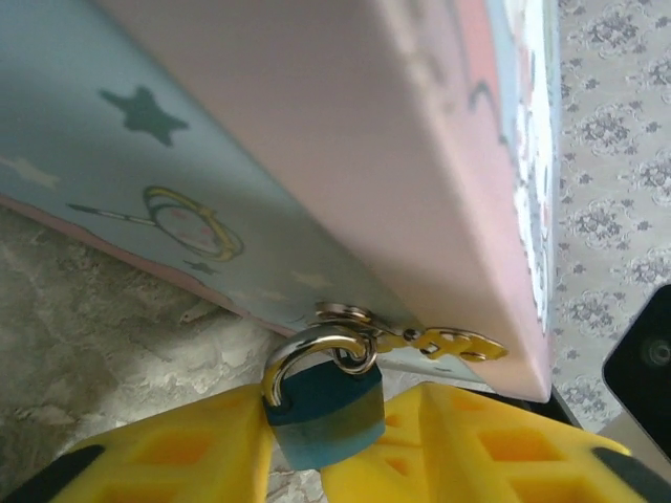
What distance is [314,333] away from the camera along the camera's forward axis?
0.080 metres

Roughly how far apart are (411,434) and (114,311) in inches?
3.19

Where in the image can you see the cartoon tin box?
[368, 136]

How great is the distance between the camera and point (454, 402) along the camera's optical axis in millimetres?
79

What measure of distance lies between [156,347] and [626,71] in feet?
1.951

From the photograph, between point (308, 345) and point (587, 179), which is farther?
point (587, 179)

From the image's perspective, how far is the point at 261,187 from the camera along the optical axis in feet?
0.173

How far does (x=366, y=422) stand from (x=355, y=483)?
24mm

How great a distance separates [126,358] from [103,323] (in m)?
0.011

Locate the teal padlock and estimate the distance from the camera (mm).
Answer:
(322, 414), 82 mm

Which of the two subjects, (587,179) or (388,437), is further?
(587,179)

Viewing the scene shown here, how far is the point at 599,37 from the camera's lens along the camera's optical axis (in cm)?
49.6

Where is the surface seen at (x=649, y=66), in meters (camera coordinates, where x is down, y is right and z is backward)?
(-0.216, 0.360, -0.474)

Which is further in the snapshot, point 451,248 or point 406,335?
point 406,335

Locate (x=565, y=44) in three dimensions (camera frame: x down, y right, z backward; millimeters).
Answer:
(-262, 284, -514)

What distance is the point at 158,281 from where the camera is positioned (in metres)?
0.102

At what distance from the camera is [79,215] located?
0.241 feet

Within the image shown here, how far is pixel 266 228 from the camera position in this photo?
0.063m

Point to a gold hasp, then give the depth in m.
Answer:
(452, 342), 0.083 m

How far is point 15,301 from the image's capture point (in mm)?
77
